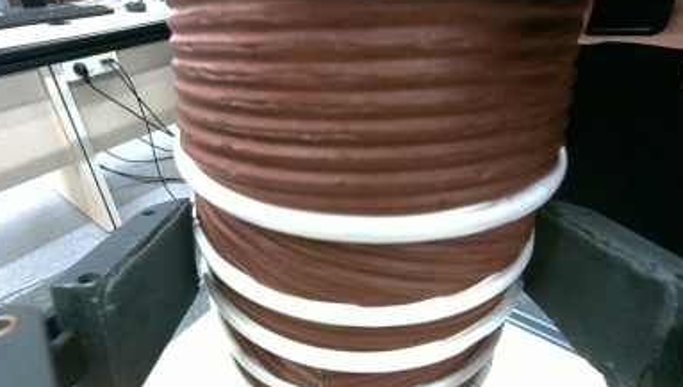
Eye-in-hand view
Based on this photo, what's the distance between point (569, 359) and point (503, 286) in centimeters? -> 36.3
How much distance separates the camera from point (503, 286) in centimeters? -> 6.9
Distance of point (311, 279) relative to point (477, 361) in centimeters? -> 4.2
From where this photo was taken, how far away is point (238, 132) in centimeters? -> 5.4
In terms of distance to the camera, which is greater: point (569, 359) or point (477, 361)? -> point (569, 359)
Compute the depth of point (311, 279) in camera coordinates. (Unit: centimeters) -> 6.0
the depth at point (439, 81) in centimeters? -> 4.8
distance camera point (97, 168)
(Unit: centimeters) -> 134.8
